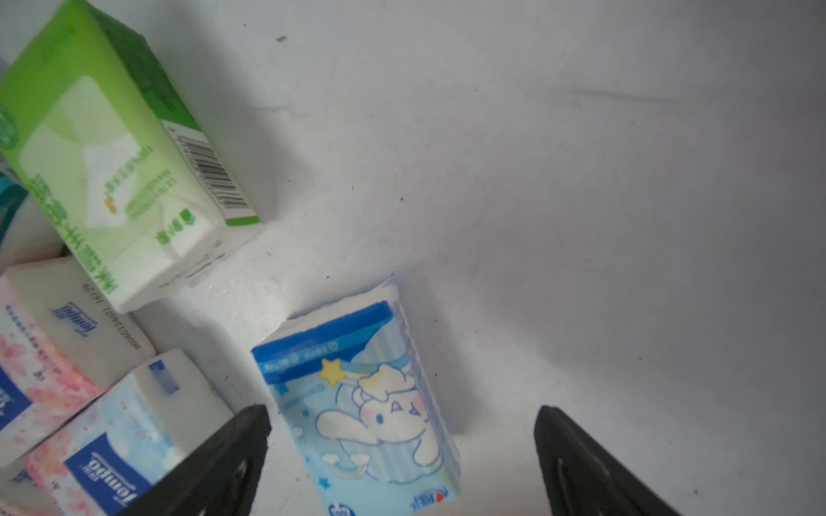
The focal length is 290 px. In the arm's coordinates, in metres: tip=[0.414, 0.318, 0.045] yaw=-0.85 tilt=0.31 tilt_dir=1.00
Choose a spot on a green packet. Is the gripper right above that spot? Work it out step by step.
Green packet: at (107, 149)
Going straight down, the gripper lands at: (404, 422)
Error right in the picture ≈ -0.087 m
Error up in the picture ≈ 0.081 m
Picture right, in the arm's axes = (cos(yaw), sin(yaw)) = (cos(-0.85), sin(-0.85)) = (0.660, -0.751)
Picture up, in the arm's axes = (-sin(yaw), cos(yaw)) = (0.751, 0.660)
Move = error right × picture right + error up × picture up = -0.087 × (0.660, -0.751) + 0.081 × (0.751, 0.660) = (0.003, 0.119) m
Target = tip + move = (0.414, 0.318) + (0.003, 0.119) = (0.417, 0.437) m
Distance to move = √(0.003² + 0.119²) = 0.119 m
Lined up (within 0.02 m)? 0.119 ≥ 0.02, so no
